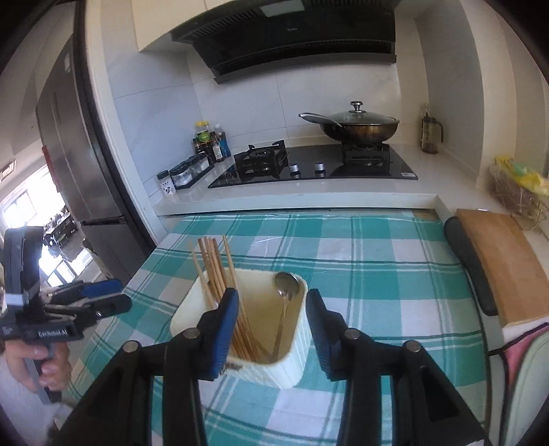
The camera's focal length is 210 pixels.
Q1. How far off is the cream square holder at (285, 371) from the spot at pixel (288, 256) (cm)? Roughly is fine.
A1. 30cm

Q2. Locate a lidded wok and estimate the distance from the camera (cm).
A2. (357, 127), 57cm

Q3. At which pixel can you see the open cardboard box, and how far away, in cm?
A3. This image doesn't seem to have an open cardboard box in it.

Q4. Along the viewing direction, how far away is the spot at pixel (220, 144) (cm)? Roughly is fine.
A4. 105cm

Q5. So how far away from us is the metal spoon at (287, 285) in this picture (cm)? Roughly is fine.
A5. 27cm

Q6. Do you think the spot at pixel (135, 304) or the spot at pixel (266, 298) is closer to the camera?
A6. the spot at pixel (266, 298)

